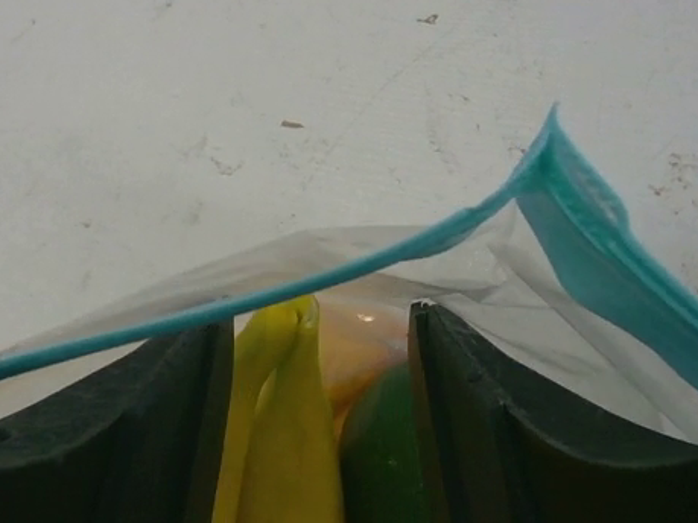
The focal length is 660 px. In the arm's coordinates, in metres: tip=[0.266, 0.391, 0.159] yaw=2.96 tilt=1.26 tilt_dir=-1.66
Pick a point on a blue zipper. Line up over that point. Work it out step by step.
Blue zipper: pixel (622, 282)
Going straight down, the gripper lands at: (413, 399)
Error right in the image ~ 0.092 m
Error up in the image ~ 0.045 m
Image right, in the arm's axes = (cos(yaw), sin(yaw)) = (cos(2.96), sin(2.96)) = (-0.984, 0.181)
Image up, in the arm's axes = (-sin(yaw), cos(yaw)) = (-0.181, -0.984)
Move = error right * image right + error up * image up = 0.092 * (-0.984, 0.181) + 0.045 * (-0.181, -0.984) = (-0.099, -0.028) m
Target = tip + move = (0.266, 0.391) + (-0.099, -0.028) = (0.167, 0.363) m
Distance to move = sqrt((-0.099)**2 + (-0.028)**2) = 0.103 m
Lined up before the move (within 0.02 m)? 0.103 >= 0.02, so no
